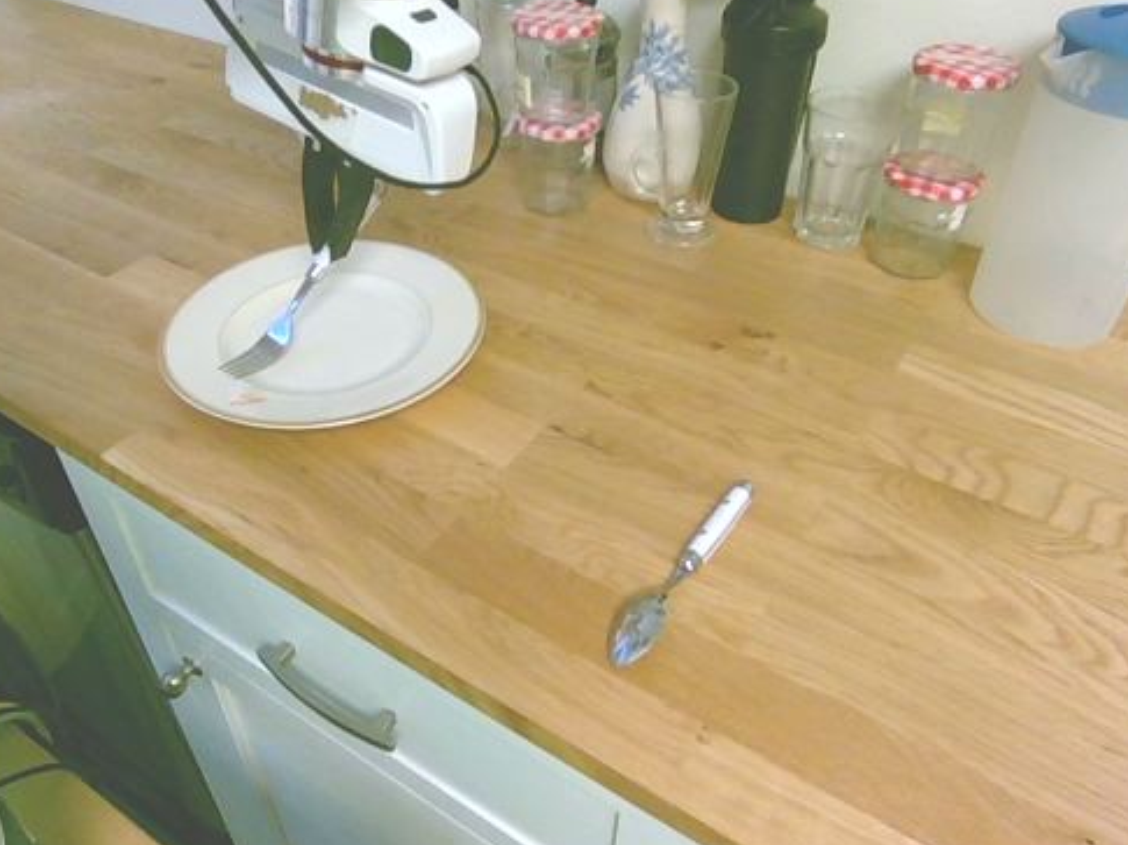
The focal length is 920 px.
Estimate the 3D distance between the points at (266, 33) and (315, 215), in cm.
13.2
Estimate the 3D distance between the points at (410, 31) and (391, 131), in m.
0.071
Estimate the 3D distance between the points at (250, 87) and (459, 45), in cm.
17.7
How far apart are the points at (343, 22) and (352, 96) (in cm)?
6.2
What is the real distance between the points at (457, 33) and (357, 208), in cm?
15.9
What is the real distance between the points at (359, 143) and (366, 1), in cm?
9.9
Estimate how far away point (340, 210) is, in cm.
67.9
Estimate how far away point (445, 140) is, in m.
0.591
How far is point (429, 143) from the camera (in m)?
0.595
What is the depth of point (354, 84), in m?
0.613
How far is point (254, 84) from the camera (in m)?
0.658
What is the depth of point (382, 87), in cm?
59.7
